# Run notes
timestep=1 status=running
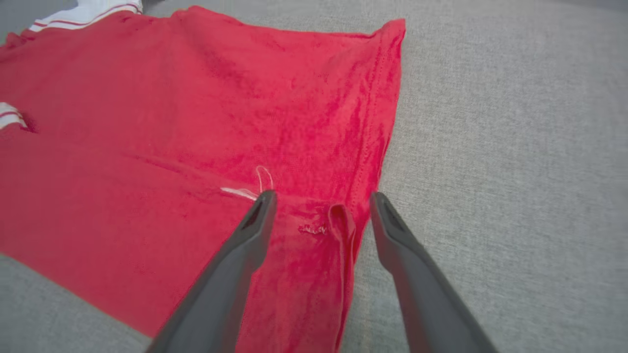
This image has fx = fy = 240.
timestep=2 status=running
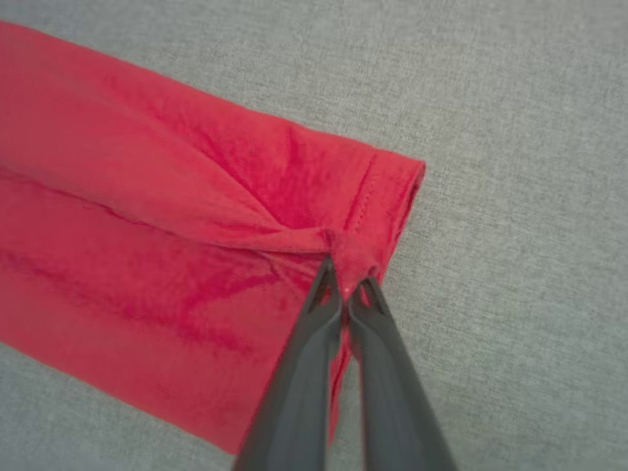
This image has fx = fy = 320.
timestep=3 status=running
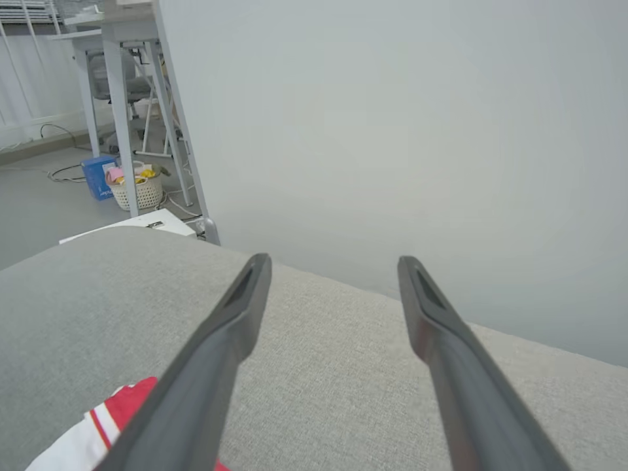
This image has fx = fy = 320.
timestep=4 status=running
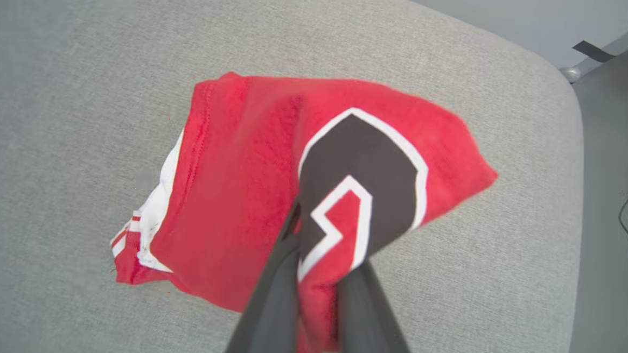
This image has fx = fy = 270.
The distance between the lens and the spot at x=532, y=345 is 0.248 m.
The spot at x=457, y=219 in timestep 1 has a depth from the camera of 0.131 m.
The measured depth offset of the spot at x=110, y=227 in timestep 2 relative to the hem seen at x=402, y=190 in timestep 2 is 0.029 m.
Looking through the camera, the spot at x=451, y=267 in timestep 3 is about 0.562 m away.
